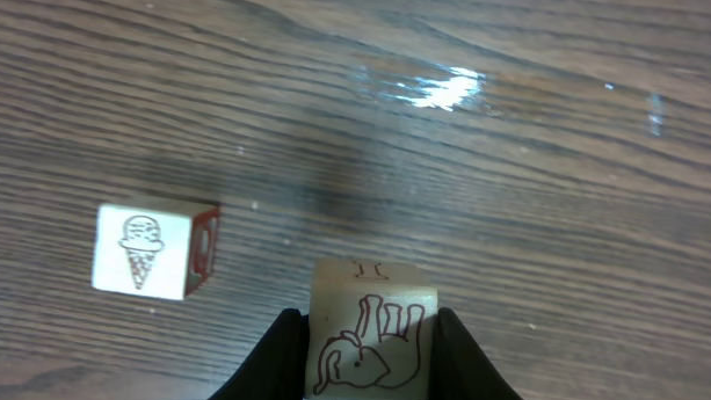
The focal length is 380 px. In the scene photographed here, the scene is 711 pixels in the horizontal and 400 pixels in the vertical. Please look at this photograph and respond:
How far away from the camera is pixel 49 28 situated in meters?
0.14

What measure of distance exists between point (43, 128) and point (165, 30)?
0.06 meters

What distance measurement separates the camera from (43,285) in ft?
0.50

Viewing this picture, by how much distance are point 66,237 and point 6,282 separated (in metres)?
0.03

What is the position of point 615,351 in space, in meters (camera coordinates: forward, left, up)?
(0.165, -0.115, -0.068)

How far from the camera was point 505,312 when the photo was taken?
0.16 metres

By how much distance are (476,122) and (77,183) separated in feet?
0.54

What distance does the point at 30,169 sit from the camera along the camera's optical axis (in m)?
0.15

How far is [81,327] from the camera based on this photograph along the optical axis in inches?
6.10

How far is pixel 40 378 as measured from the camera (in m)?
0.16

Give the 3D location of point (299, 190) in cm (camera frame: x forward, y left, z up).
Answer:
(15.4, 2.3, 0.4)

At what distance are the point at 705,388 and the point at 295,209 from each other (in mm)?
200

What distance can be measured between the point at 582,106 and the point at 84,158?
20.4cm

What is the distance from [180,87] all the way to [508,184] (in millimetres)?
139

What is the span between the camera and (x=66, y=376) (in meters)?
0.16

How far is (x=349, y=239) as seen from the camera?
15.6cm

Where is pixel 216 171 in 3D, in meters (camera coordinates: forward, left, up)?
(0.152, 0.056, 0.012)

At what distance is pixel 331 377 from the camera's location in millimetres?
81
